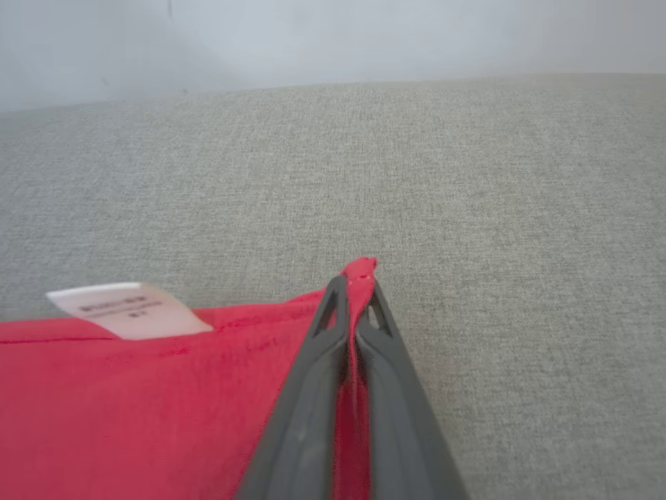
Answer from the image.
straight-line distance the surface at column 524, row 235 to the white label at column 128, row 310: 0.15m
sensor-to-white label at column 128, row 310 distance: 0.10m
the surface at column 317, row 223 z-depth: 0.15m
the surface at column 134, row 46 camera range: 0.37m
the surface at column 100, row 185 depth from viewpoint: 0.18m
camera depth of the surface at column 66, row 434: 0.11m
